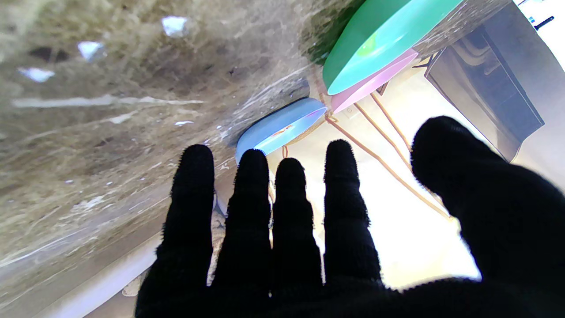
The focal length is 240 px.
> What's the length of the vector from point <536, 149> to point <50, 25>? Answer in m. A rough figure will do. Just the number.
1.11
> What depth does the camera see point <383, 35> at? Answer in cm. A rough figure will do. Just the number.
23
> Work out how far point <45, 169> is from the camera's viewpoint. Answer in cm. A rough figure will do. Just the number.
13
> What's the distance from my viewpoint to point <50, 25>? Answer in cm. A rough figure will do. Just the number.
7
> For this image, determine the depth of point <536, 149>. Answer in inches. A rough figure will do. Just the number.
30
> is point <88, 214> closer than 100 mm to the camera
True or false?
false
